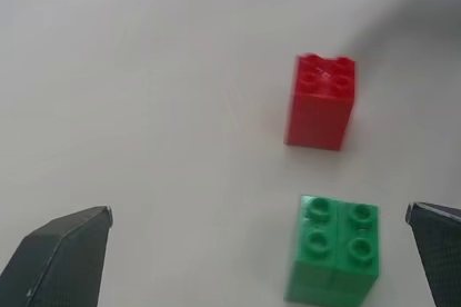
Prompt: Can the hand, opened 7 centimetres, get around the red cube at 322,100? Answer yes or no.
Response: yes

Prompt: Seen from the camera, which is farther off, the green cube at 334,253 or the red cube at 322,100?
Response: the red cube

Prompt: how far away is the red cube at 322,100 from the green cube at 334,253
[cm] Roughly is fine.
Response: approximately 9 centimetres

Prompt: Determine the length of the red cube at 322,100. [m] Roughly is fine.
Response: approximately 0.05 metres

